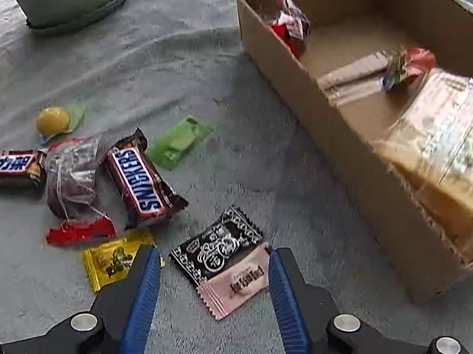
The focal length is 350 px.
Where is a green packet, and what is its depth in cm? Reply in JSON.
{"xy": [191, 130], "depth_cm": 25.1}
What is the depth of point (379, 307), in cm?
16.4
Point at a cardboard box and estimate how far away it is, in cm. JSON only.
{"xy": [366, 6], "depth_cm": 29.6}
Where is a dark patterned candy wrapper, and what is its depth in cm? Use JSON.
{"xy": [204, 255], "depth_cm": 19.3}
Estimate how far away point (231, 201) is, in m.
0.215
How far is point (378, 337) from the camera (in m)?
0.069
